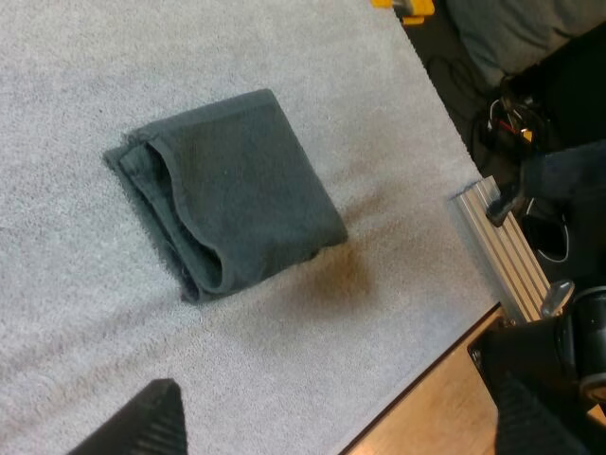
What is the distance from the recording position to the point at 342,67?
23.66 inches

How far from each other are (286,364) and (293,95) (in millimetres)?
251

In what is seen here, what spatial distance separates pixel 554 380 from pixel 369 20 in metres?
0.429

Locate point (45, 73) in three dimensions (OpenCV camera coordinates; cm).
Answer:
(-18.4, -11.2, 39.7)

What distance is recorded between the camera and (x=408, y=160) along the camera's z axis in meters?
0.623

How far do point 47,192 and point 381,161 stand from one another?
0.329 meters

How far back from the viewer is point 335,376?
0.469 m

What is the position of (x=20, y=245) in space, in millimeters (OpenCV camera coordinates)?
(-178, 5, 351)

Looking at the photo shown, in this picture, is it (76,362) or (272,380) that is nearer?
(76,362)

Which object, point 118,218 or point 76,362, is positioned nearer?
point 76,362

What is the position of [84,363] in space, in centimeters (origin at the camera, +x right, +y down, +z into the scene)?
(-14.0, 7.6, 35.3)

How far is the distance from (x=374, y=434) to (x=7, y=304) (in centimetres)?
29.3

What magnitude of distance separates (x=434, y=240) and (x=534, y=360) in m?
0.151

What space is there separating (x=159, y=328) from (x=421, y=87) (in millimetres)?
447

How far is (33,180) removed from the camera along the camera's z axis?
1.209ft

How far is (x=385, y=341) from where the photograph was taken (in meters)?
0.516

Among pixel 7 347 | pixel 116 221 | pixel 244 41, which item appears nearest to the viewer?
pixel 7 347

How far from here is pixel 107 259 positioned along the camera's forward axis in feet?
1.251

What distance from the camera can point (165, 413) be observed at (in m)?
0.090

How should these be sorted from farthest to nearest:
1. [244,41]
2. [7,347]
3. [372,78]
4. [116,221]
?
[372,78] > [244,41] > [116,221] > [7,347]

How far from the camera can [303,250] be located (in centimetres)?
48.1

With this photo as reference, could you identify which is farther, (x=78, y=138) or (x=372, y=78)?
(x=372, y=78)

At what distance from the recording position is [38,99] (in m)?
0.388
